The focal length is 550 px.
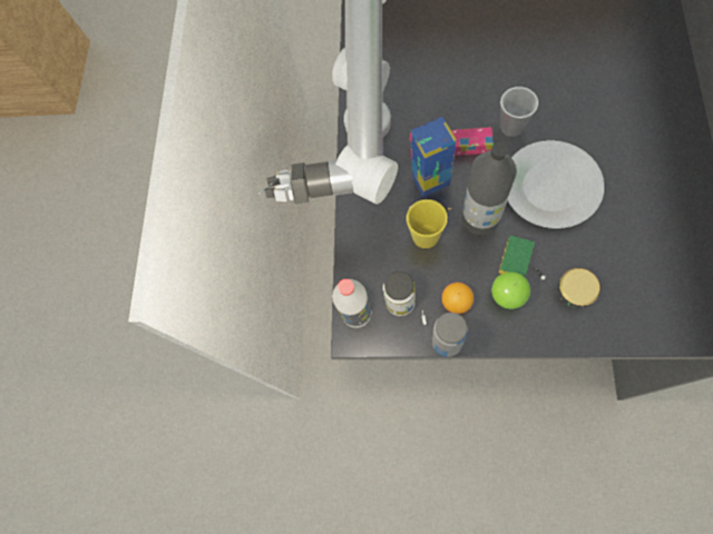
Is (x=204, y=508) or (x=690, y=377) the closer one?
(x=690, y=377)

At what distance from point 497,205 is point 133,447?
167.5 centimetres

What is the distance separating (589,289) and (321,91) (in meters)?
1.70

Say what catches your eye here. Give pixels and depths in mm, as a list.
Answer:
- jar (449, 334): 1066 mm
- bottle (488, 189): 1071 mm
- can (578, 288): 1187 mm

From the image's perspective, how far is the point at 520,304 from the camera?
117.5 centimetres

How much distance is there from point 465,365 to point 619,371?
532 millimetres

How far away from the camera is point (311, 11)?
2.66m

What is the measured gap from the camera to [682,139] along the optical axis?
131.4 cm

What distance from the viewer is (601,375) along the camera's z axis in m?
1.98

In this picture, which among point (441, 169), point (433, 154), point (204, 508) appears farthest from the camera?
point (204, 508)

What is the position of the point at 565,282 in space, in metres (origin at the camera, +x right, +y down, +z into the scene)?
(0.456, 0.033, 1.195)

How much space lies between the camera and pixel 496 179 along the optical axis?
105.1 cm

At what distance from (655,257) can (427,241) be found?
51.3cm

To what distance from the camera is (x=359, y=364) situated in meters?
2.08

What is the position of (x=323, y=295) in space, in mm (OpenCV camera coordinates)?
(-131, 113, 2183)

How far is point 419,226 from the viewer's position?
4.276 feet

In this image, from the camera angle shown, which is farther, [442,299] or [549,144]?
[549,144]

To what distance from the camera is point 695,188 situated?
127.1 cm
